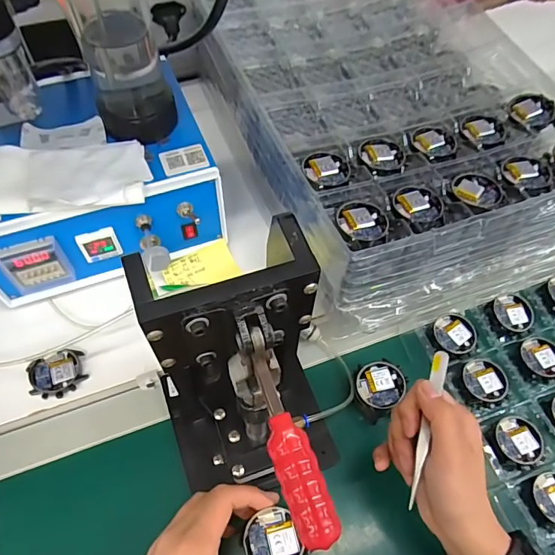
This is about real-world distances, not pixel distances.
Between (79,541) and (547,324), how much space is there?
50.1 centimetres

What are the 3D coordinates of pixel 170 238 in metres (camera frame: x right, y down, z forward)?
(-0.109, -0.037, 0.469)

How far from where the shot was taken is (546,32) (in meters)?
0.772

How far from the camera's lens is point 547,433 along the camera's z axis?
0.401 metres

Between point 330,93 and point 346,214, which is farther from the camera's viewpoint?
point 330,93

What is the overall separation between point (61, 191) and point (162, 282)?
0.131 metres

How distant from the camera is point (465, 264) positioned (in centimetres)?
42.9

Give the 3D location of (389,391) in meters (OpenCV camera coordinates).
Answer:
(0.103, 0.106, 0.402)

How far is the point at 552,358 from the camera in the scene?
44.3 centimetres

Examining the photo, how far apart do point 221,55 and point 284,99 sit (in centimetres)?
9.7

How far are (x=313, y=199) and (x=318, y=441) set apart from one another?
0.688 feet

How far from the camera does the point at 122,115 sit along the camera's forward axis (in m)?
0.418

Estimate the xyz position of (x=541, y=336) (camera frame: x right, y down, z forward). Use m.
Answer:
(0.272, 0.063, 0.459)

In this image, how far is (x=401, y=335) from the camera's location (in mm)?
463

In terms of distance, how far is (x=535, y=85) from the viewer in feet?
1.689

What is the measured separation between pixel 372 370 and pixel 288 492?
251 millimetres

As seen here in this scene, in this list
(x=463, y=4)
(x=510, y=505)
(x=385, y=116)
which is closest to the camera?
(x=510, y=505)

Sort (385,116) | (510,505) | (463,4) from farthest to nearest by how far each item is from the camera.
1. (463,4)
2. (385,116)
3. (510,505)

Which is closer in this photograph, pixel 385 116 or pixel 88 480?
pixel 88 480

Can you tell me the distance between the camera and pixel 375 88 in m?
0.526

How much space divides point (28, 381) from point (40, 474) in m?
0.085

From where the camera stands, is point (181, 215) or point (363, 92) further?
point (363, 92)

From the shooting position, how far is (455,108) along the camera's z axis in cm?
51.5
